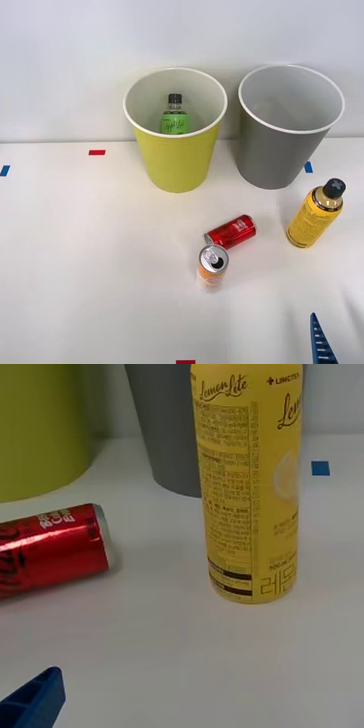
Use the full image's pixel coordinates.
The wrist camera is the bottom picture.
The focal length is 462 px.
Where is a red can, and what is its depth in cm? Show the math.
Position in the image: (33, 552)
Edge pixels: (22, 519), (39, 589)
Size in pixels = sqrt((39 - 22)^2 + (589 - 519)^2) = 72 px
Physical size ≈ 5.2 cm
Distance from the camera = focal length * physical size / size in pixels = 462 * 5.2 / 72 = 33.4 cm
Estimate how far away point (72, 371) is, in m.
0.458
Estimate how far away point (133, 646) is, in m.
0.292
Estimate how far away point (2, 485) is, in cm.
44.8
